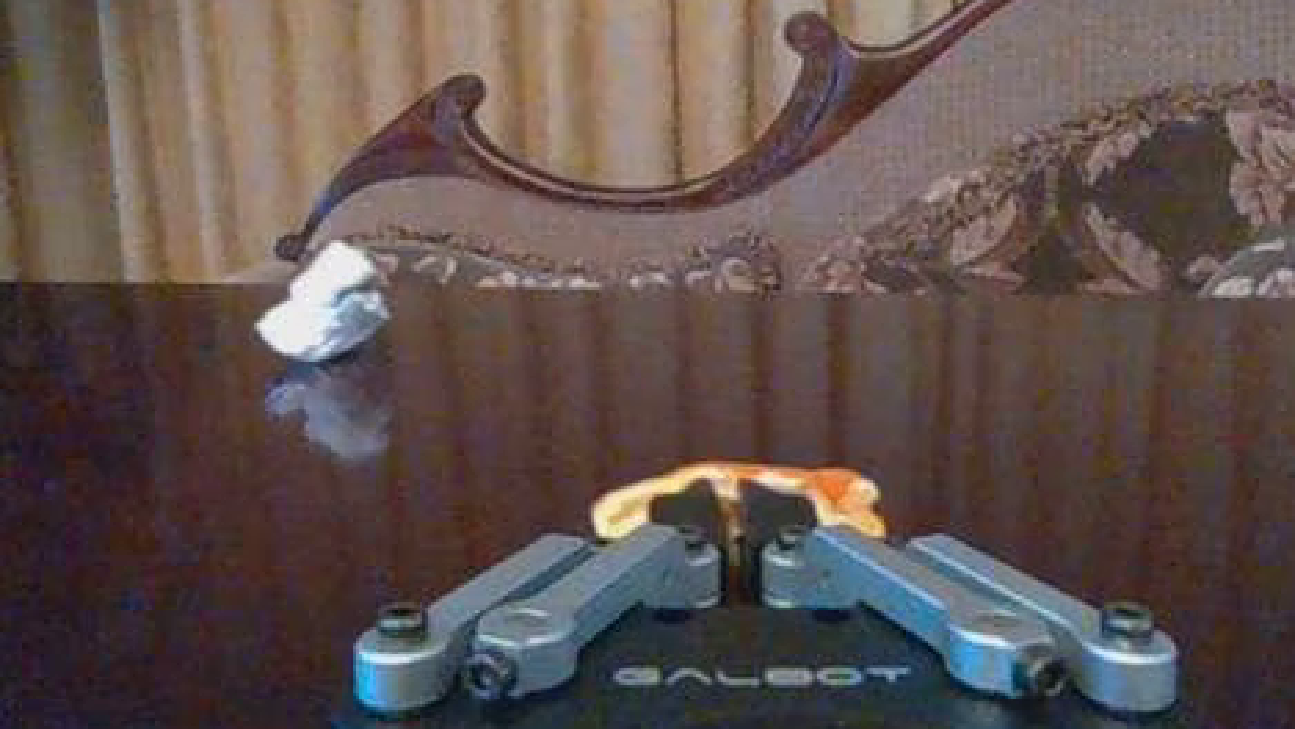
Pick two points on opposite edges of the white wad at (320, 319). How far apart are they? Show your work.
True span: about 4.6 cm
Edge pixels: (285, 355), (375, 265)
Apparent span = sqrt((375 - 285)^2 + (355 - 265)^2) = 127 px
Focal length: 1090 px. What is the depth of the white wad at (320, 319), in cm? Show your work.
Depth = focal length * true span / apparent span = 1090 * 4.6 / 127 = 39.5 cm
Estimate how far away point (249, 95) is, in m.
2.413
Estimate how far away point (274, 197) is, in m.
2.461
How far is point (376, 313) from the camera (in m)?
0.406
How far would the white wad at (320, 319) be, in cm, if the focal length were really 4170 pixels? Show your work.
Depth = focal length * true span / apparent span = 4170 * 4.6 / 127 = 151.0 cm
